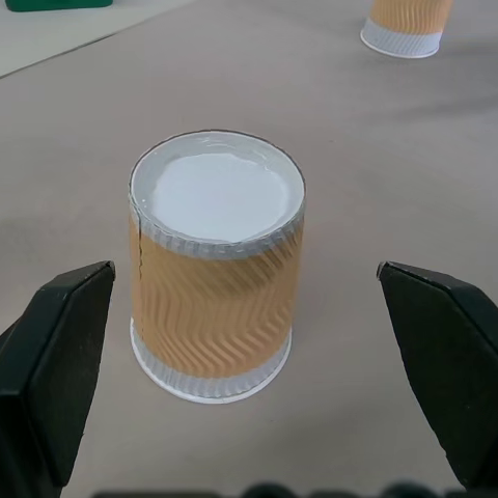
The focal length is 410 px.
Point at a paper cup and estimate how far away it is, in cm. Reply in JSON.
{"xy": [218, 196], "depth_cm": 11.7}
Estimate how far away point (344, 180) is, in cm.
24.5
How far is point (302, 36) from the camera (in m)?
0.379
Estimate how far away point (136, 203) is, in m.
0.115
